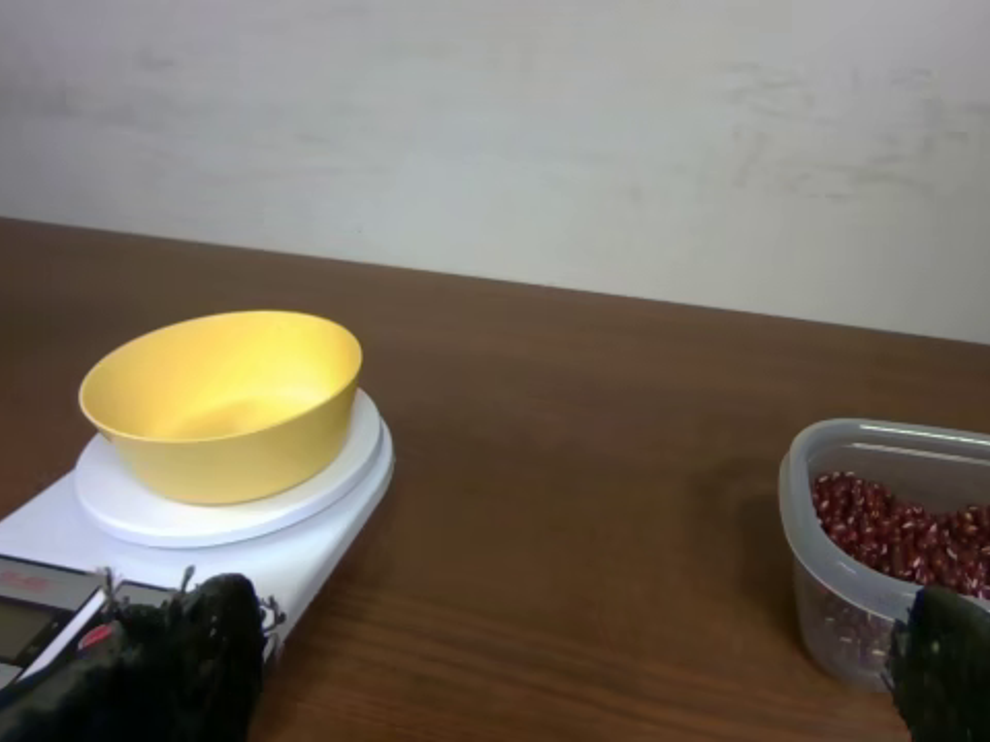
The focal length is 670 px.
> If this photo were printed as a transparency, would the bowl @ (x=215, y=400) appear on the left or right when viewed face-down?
Right
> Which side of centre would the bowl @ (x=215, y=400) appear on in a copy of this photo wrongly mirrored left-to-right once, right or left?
Right
